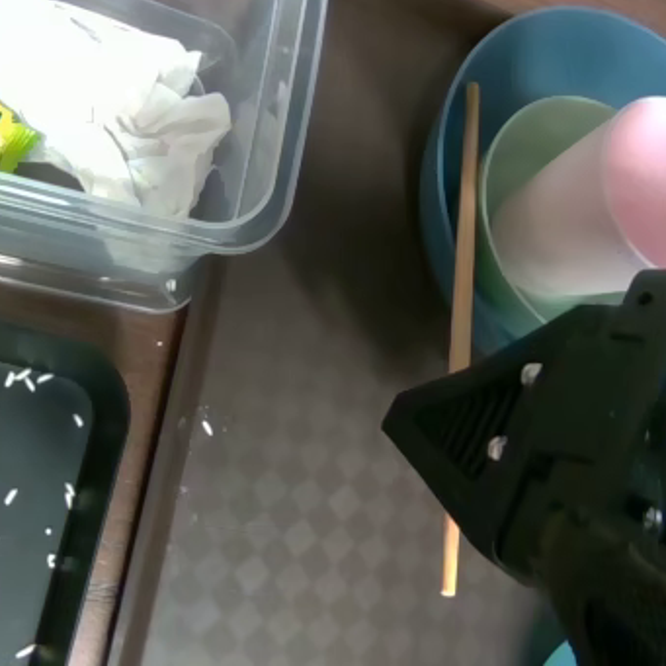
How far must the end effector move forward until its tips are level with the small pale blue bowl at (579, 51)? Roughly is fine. 29 centimetres.
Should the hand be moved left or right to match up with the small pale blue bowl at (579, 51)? Right.
